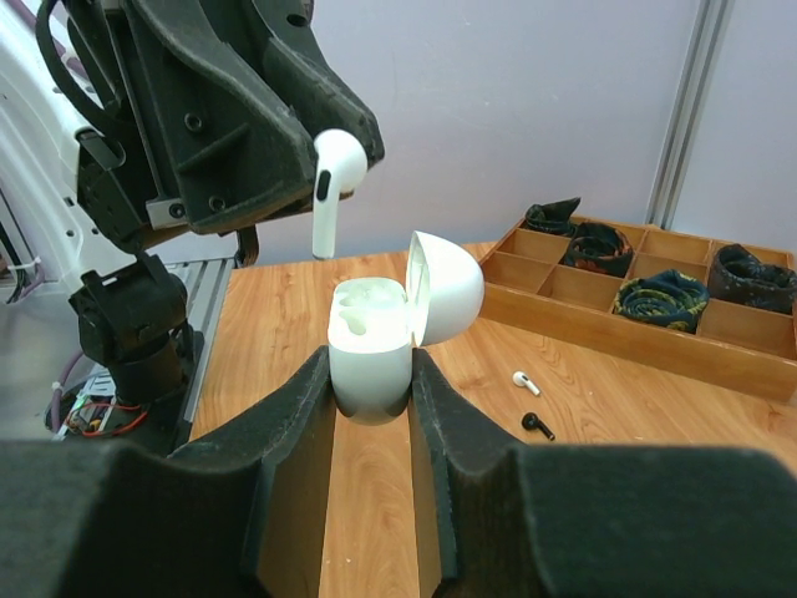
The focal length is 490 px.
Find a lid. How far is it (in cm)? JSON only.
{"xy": [443, 274], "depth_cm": 11.4}
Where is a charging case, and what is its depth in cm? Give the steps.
Location: (380, 318)
Edge pixels: (335, 392), (452, 243)
Span in pixels = sqrt((452 - 335)**2 + (392 - 243)**2) = 189 px
True span ~ 4.7 cm
Distance = focal length * true span / span in pixels = 490 * 4.7 / 189 = 12.2 cm
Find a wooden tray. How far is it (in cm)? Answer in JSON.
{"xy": [737, 351], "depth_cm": 46.0}
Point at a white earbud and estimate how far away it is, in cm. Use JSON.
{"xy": [341, 168], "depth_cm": 12.0}
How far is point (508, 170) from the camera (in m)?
0.764
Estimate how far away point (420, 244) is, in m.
0.125
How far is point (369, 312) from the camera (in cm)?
12.0
